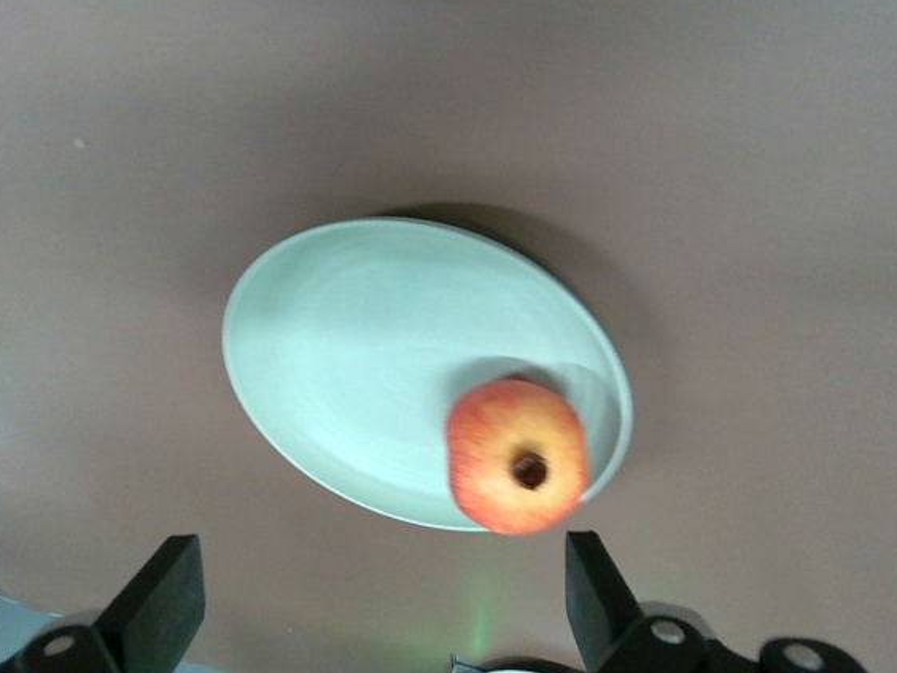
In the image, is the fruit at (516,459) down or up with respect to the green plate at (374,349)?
Down
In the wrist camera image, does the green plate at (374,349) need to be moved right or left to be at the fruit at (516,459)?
Right
